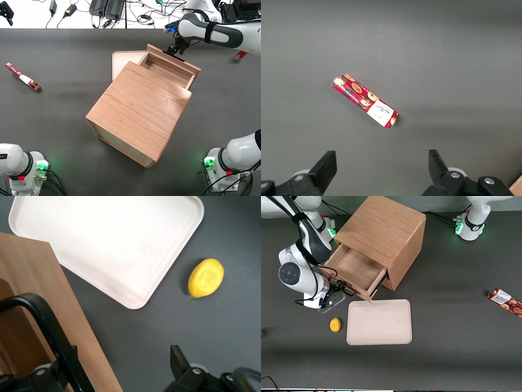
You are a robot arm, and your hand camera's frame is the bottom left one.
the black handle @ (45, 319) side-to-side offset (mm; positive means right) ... -47
